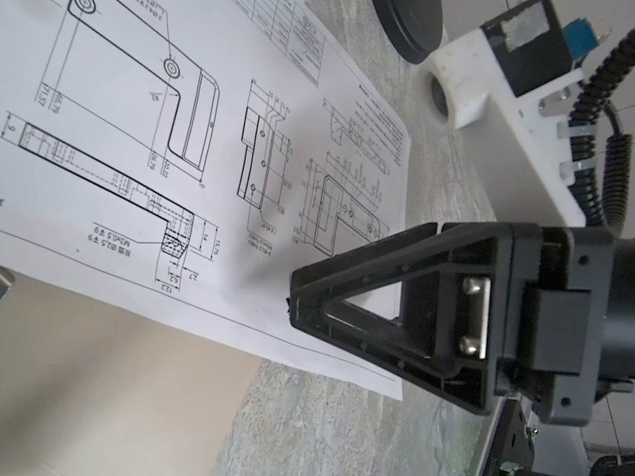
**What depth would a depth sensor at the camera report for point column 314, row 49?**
27.5cm

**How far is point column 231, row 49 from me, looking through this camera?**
21.0cm

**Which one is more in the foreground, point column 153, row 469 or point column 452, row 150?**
point column 153, row 469

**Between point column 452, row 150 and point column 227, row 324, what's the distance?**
34.3cm

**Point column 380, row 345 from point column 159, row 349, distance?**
8.9cm

